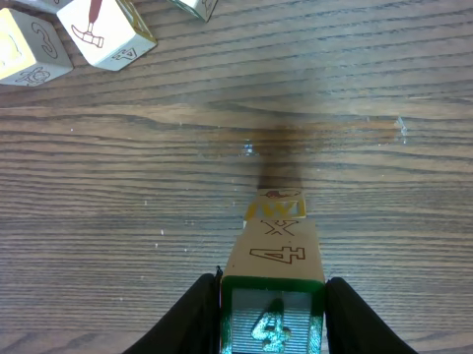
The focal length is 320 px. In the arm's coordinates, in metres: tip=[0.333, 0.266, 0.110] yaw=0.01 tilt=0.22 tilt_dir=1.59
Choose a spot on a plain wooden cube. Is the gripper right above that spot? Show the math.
Plain wooden cube: pixel (278, 203)
Going straight down, the gripper lands at: (280, 292)
Gap right in the picture ~ -0.002 m
Gap up in the picture ~ 0.004 m
Picture right, in the arm's axes = (cos(yaw), sin(yaw)) = (cos(0.01), sin(0.01)) = (1.000, 0.010)
Picture up, in the arm's axes = (-sin(yaw), cos(yaw)) = (-0.010, 1.000)
Move = gap right * picture right + gap up * picture up = -0.002 * (1.000, 0.010) + 0.004 * (-0.010, 1.000) = (-0.002, 0.004) m
Target = tip + move = (0.333, 0.266) + (-0.002, 0.004) = (0.331, 0.270) m
Length of the move = sqrt((-0.002)**2 + 0.004**2) = 0.004 m
Lined up (within 0.02 m)? 0.004 < 0.02, so yes
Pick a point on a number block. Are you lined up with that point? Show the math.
Number block: pixel (15, 45)
Going straight down, the gripper lands at: (280, 292)
Gap right in the picture ~ -0.140 m
Gap up in the picture ~ 0.085 m
Picture right, in the arm's axes = (cos(yaw), sin(yaw)) = (cos(0.01), sin(0.01)) = (1.000, 0.010)
Picture up, in the arm's axes = (-sin(yaw), cos(yaw)) = (-0.010, 1.000)
Move = gap right * picture right + gap up * picture up = -0.140 * (1.000, 0.010) + 0.085 * (-0.010, 1.000) = (-0.141, 0.084) m
Target = tip + move = (0.333, 0.266) + (-0.141, 0.084) = (0.192, 0.350) m
Length of the move = sqrt((-0.141)**2 + 0.084**2) = 0.164 m
Lined up (within 0.02 m)? 0.164 >= 0.02, so no
